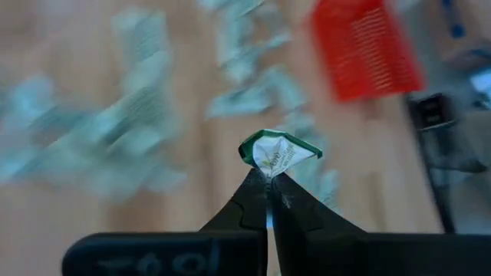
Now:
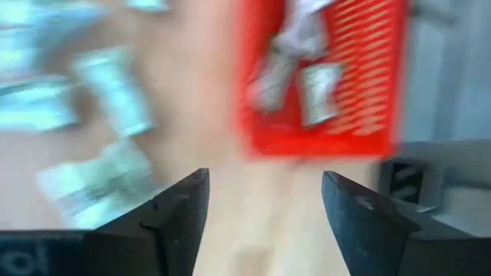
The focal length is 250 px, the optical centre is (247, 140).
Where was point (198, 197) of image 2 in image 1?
on the gripper
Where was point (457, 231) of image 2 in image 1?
on the gripper
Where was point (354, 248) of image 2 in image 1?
on the gripper
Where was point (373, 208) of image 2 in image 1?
on the gripper
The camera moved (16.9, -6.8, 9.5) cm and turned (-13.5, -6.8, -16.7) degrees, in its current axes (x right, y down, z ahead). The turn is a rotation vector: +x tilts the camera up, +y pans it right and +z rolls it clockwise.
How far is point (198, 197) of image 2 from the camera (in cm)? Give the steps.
Match in image 1: it moves with the camera, so can't triangulate
Estimated depth ≈ 8.7 cm
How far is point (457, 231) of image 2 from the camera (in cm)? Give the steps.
Match in image 1: it moves with the camera, so can't triangulate
Estimated depth ≈ 6.0 cm
